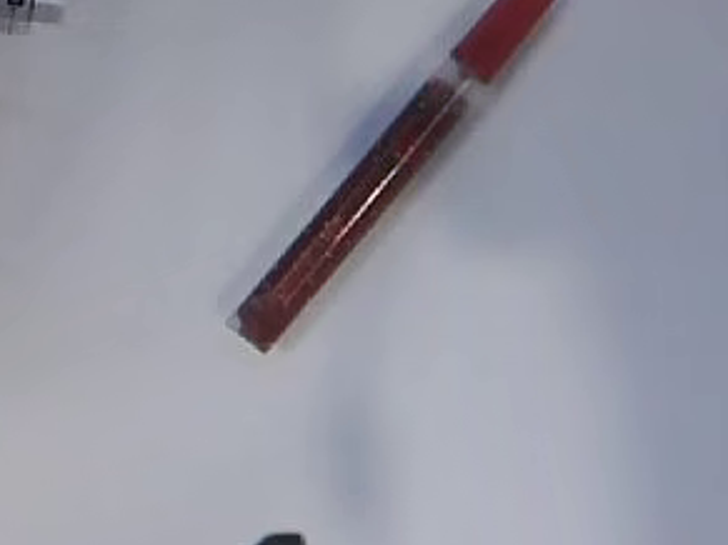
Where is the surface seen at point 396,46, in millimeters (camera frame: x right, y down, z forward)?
(10, -65, 357)

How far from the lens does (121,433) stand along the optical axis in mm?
364

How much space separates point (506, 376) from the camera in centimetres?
35.0

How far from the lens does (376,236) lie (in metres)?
0.356

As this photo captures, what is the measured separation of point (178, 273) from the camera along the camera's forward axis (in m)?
0.364

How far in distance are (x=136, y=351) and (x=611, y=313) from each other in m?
0.136

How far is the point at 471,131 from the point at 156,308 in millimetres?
103

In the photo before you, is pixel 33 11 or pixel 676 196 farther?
pixel 33 11

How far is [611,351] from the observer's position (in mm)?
346

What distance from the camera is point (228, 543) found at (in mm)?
359

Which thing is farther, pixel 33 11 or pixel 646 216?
pixel 33 11

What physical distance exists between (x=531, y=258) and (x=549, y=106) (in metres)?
0.044

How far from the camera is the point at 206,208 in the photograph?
1.192ft

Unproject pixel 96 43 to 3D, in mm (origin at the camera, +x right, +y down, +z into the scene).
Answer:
(-75, -65, 369)

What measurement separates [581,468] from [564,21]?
129mm

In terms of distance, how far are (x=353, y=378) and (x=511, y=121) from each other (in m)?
0.087

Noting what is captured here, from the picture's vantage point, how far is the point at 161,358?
1.192 ft

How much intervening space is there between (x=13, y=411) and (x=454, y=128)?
14.9 centimetres

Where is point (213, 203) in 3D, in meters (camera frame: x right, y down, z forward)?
(-0.042, -0.020, 0.363)

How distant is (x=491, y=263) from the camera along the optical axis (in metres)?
0.351
